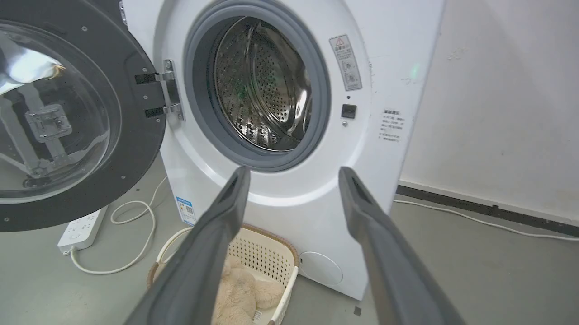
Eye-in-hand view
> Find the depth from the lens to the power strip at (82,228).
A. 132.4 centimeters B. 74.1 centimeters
B
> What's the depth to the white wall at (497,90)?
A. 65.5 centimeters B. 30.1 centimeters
A
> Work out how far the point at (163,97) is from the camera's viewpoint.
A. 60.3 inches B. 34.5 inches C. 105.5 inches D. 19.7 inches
D
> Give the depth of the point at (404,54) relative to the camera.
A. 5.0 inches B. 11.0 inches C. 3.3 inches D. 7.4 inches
B
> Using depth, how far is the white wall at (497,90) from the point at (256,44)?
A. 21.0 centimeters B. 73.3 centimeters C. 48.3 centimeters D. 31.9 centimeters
B
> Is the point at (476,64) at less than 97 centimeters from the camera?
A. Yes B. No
A
